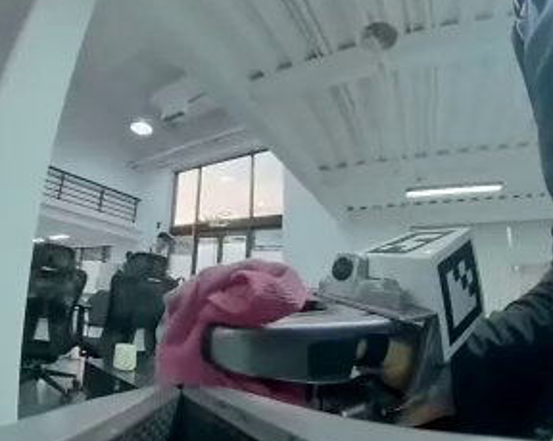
Query: How far is the point at [8, 252] from me, looking through this camera?
Result: 1.9 ft
Query: How far is the point at [310, 236] from me, looking through this camera?
Result: 19.3 ft
Query: How far is the point at [16, 100] from me, looking through this camera?
Result: 2.1 ft
Query: How far is the point at [315, 221] from me, looking through this camera?
Result: 19.4 ft
Query: How far is the point at [229, 100] from me, looking through this camera?
Result: 7.3 ft
Query: How far is the point at [108, 348] from me, looking through this camera?
Result: 5.1 ft
